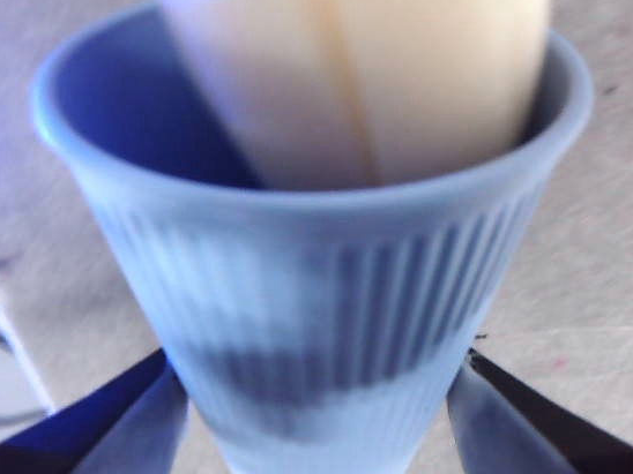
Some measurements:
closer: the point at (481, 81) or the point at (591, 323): The point at (481, 81).
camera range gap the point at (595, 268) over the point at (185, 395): 0.17 meters.
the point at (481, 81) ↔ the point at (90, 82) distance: 0.07 meters.
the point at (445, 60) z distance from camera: 0.11 meters.
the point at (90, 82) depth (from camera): 0.09 meters.
